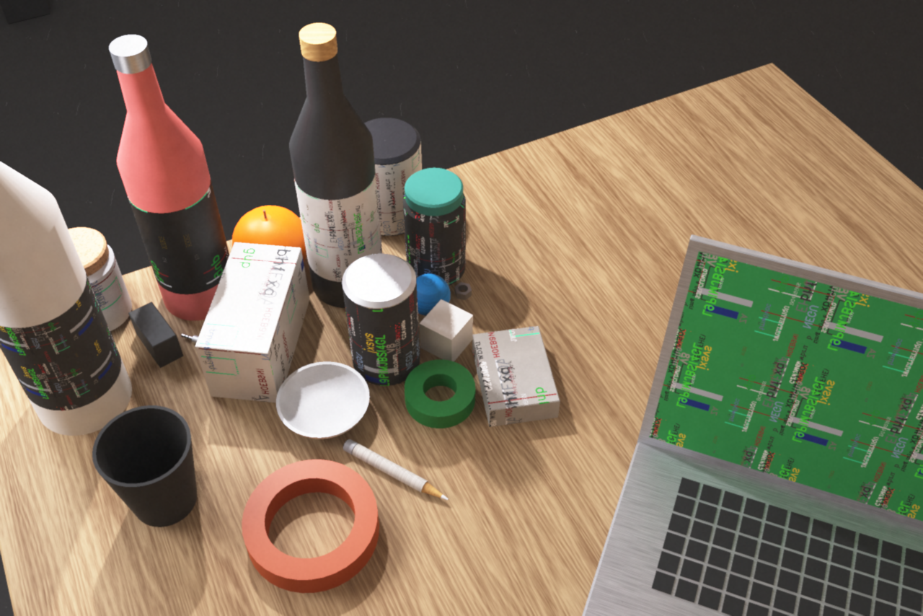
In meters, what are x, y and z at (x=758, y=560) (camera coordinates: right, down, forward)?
(0.246, 0.209, 0.829)

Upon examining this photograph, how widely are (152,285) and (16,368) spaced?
0.21 metres

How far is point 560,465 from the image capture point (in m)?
0.90

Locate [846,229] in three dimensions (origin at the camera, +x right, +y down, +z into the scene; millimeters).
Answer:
(425, -86, 1102)

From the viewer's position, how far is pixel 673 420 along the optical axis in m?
0.88

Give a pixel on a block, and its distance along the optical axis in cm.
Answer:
(156, 334), 96.0 cm

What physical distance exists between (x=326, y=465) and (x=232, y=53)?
198.4 cm

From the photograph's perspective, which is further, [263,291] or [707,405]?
[263,291]

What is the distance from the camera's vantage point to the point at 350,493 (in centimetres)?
85.6

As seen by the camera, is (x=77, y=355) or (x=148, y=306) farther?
(x=148, y=306)

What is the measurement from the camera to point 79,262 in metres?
0.83

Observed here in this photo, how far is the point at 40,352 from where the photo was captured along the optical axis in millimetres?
832

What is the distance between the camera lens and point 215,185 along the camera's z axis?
2282 millimetres

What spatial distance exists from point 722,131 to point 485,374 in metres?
0.49

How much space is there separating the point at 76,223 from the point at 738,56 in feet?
5.55

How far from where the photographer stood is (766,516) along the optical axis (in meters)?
0.85

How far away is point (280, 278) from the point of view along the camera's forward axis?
95.0 cm

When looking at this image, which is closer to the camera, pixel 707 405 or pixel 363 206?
pixel 707 405
